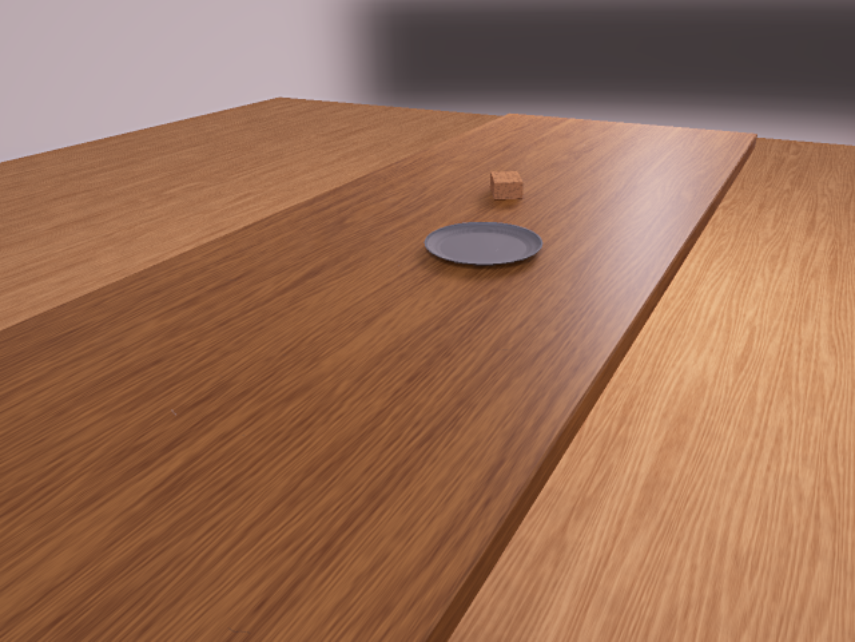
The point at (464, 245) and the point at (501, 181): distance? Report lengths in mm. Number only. 202
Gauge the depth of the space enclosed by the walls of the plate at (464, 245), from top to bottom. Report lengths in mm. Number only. 8
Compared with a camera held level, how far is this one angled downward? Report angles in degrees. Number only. 27
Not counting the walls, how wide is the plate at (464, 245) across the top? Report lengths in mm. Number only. 135
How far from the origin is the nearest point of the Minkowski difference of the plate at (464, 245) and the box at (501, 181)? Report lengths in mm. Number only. 124
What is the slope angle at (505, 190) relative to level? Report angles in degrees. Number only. 89
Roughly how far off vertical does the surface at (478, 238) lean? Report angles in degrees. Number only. 89
